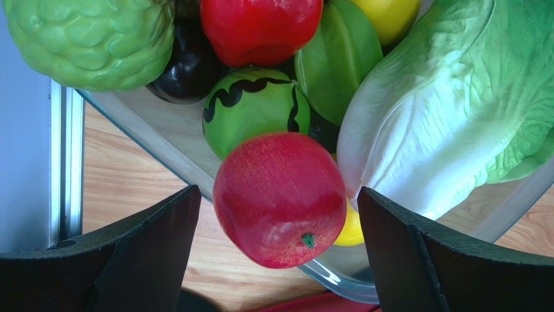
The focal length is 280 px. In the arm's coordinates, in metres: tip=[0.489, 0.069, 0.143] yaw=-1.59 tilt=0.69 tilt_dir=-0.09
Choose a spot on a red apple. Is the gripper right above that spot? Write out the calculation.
Red apple: at (273, 227)
Where the gripper would land: (279, 194)
Offset right in the picture ≈ -0.004 m
Offset up in the picture ≈ -0.013 m
Picture right, in the arm's axes = (cos(yaw), sin(yaw)) = (cos(-1.59), sin(-1.59)) = (-0.019, -1.000)
Picture up, in the arm's axes = (-sin(yaw), cos(yaw)) = (1.000, -0.019)
Move = offset right * picture right + offset up * picture up = -0.004 * (-0.019, -1.000) + (-0.013) * (1.000, -0.019) = (-0.013, 0.004) m
Target = tip + move = (0.489, 0.069) + (-0.013, 0.004) = (0.476, 0.073) m
Length of the move = sqrt((-0.013)^2 + 0.004^2) = 0.014 m
Lined up (within 0.02 m)? 0.014 < 0.02, so yes
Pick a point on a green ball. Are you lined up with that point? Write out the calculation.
Green ball: at (250, 114)
Where the gripper would land: (279, 194)
Offset right in the picture ≈ -0.017 m
Offset up in the picture ≈ 0.041 m
Picture right, in the arm's axes = (cos(yaw), sin(yaw)) = (cos(-1.59), sin(-1.59)) = (-0.019, -1.000)
Picture up, in the arm's axes = (-sin(yaw), cos(yaw)) = (1.000, -0.019)
Move = offset right * picture right + offset up * picture up = -0.017 * (-0.019, -1.000) + 0.041 * (1.000, -0.019) = (0.041, 0.016) m
Target = tip + move = (0.489, 0.069) + (0.041, 0.016) = (0.530, 0.085) m
Length of the move = sqrt(0.041^2 + 0.016^2) = 0.044 m
Lined up (within 0.02 m)? 0.044 >= 0.02, so no
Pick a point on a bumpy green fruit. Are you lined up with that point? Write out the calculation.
Bumpy green fruit: at (91, 39)
Where the gripper would land: (279, 194)
Offset right in the picture ≈ -0.086 m
Offset up in the picture ≈ 0.074 m
Picture right, in the arm's axes = (cos(yaw), sin(yaw)) = (cos(-1.59), sin(-1.59)) = (-0.019, -1.000)
Picture up, in the arm's axes = (-sin(yaw), cos(yaw)) = (1.000, -0.019)
Move = offset right * picture right + offset up * picture up = -0.086 * (-0.019, -1.000) + 0.074 * (1.000, -0.019) = (0.076, 0.085) m
Target = tip + move = (0.489, 0.069) + (0.076, 0.085) = (0.565, 0.154) m
Length of the move = sqrt(0.076^2 + 0.085^2) = 0.114 m
Lined up (within 0.02 m)? 0.114 >= 0.02, so no
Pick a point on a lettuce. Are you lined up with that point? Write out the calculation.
Lettuce: at (449, 97)
Where the gripper would land: (279, 194)
Offset right in the picture ≈ 0.089 m
Offset up in the picture ≈ 0.052 m
Picture right, in the arm's axes = (cos(yaw), sin(yaw)) = (cos(-1.59), sin(-1.59)) = (-0.019, -1.000)
Picture up, in the arm's axes = (-sin(yaw), cos(yaw)) = (1.000, -0.019)
Move = offset right * picture right + offset up * picture up = 0.089 * (-0.019, -1.000) + 0.052 * (1.000, -0.019) = (0.050, -0.090) m
Target = tip + move = (0.489, 0.069) + (0.050, -0.090) = (0.539, -0.021) m
Length of the move = sqrt(0.050^2 + (-0.090)^2) = 0.103 m
Lined up (within 0.02 m)? 0.103 >= 0.02, so no
